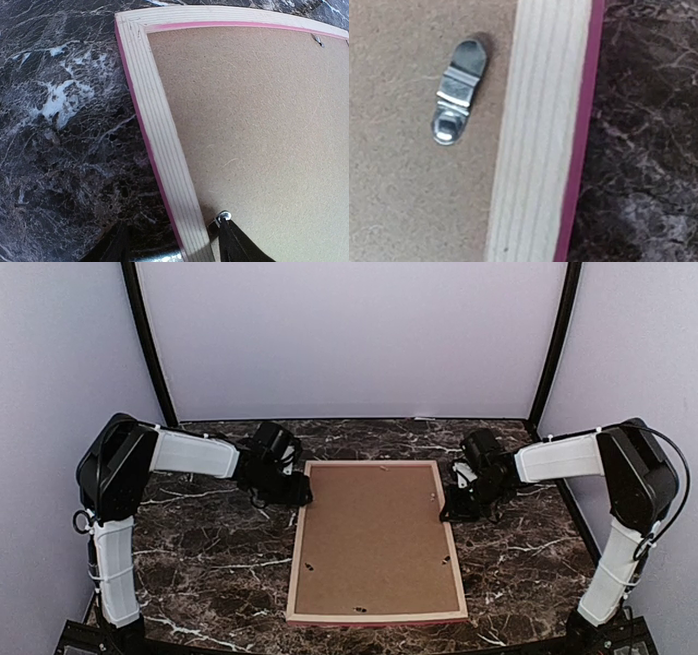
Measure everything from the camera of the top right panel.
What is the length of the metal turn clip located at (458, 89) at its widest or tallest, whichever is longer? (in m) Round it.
about 0.03 metres
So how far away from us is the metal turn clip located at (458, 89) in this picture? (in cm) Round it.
about 9 centimetres
